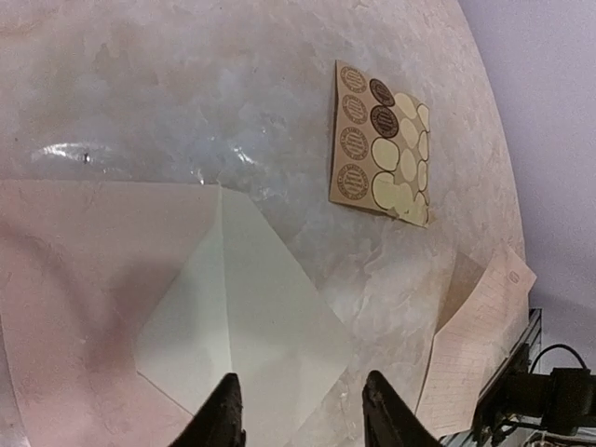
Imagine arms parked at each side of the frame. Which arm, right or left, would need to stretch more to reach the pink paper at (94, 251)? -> Right.
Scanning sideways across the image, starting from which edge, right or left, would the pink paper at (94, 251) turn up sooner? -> Left.
